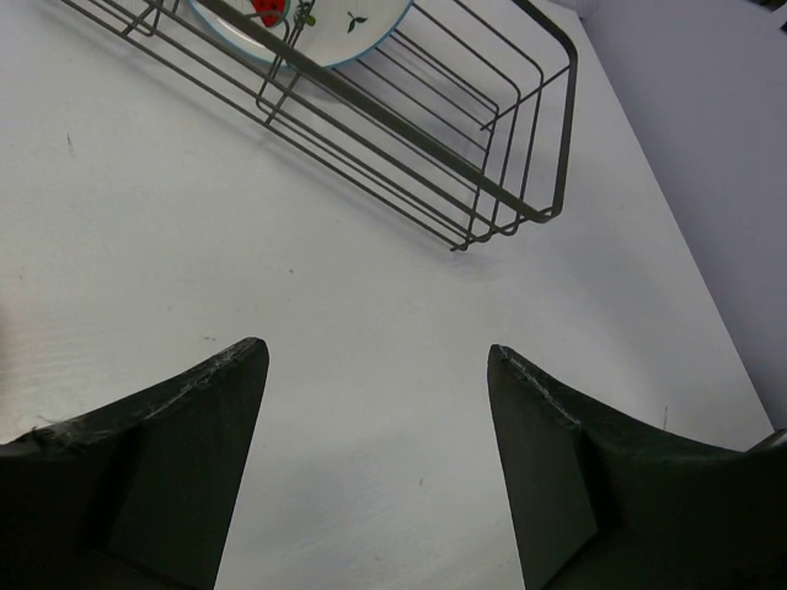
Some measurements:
Distance, please: fingertips to the fruit plate at [342, 30].
(A) 0.495 m (B) 0.327 m
Answer: B
Distance, please: fingertips to the rack at [433, 123].
(A) 0.219 m (B) 0.399 m
Answer: B
